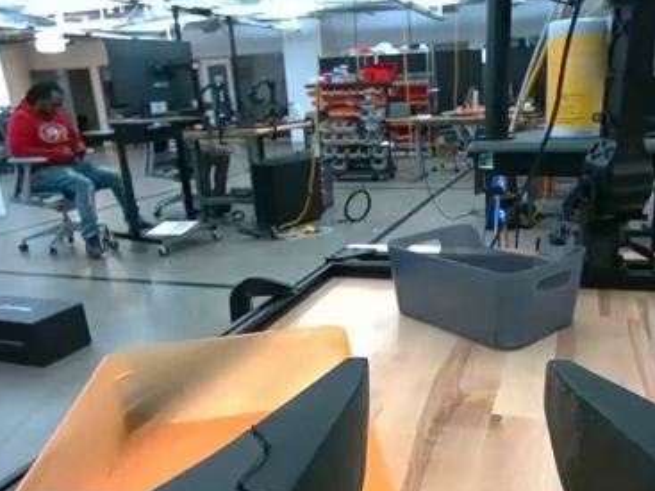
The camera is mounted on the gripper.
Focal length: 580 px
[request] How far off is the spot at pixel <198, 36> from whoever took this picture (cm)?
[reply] 485.3 cm.
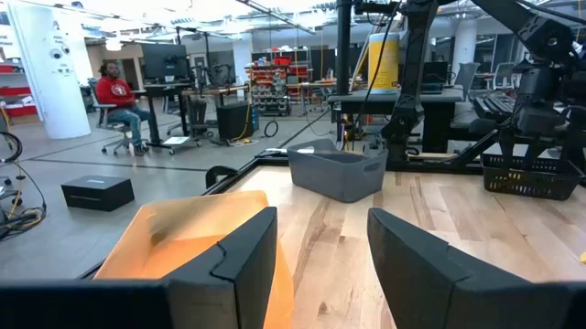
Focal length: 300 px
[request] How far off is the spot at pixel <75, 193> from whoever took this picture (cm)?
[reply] 250.4 cm.
